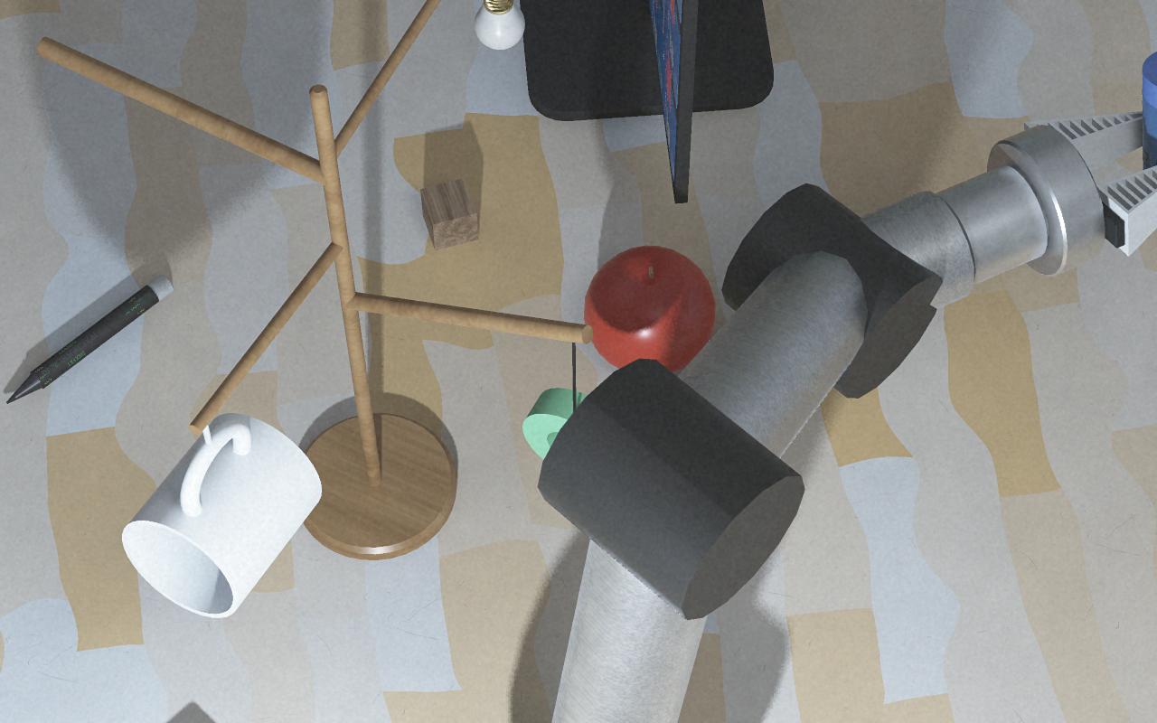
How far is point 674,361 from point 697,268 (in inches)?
2.40

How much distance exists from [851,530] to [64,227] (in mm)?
562

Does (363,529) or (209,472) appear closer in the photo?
(209,472)

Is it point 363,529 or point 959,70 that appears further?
point 959,70

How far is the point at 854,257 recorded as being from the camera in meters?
1.356

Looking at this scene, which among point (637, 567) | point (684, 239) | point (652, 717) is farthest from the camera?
point (684, 239)

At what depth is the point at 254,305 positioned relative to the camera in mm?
1688

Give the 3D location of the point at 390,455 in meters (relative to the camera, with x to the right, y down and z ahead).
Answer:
(-0.117, 0.058, 1.611)

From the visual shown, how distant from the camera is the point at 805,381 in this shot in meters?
1.243

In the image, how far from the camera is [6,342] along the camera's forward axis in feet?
5.491

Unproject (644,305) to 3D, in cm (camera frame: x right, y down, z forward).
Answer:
(4.1, -3.4, 159.8)

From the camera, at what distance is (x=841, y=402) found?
1.646 meters

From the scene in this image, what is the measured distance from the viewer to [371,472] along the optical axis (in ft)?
5.198

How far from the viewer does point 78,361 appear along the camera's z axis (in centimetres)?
165.8

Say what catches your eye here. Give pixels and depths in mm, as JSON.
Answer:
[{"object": "cube", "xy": [449, 214], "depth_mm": 1689}, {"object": "marker", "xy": [95, 336], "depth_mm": 1661}]

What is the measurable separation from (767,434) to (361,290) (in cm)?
56.3

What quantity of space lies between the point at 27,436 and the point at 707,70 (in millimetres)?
523

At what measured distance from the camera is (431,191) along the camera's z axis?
1.699 meters
